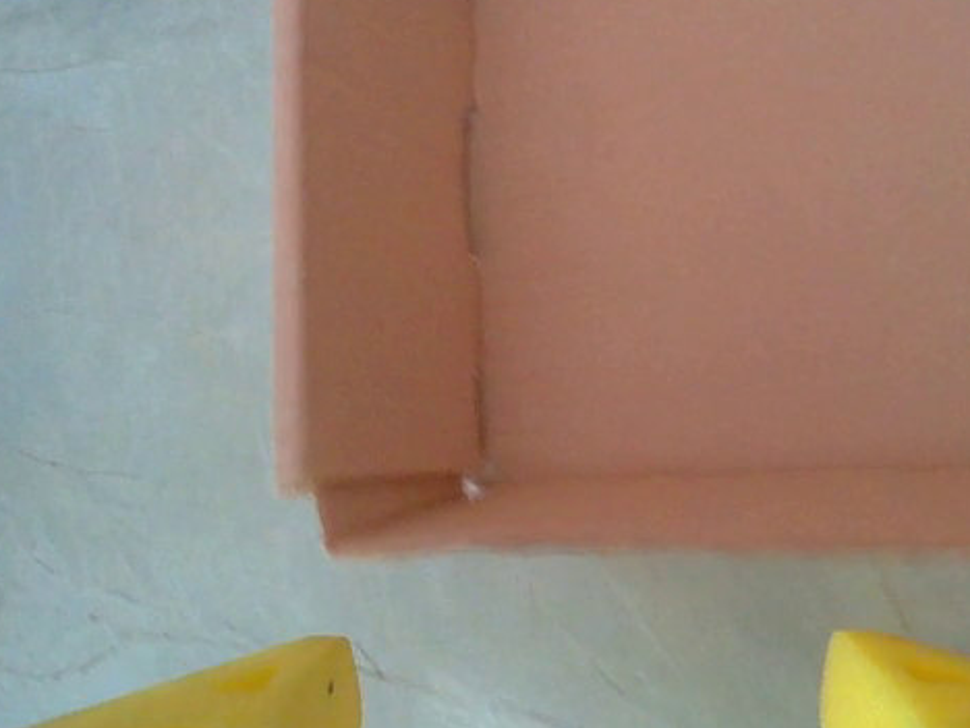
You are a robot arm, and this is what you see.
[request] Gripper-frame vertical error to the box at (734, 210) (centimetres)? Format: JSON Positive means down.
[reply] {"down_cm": -4.0}
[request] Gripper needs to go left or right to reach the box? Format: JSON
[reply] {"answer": "right"}
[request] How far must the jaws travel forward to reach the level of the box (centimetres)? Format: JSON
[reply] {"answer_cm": 5.4}
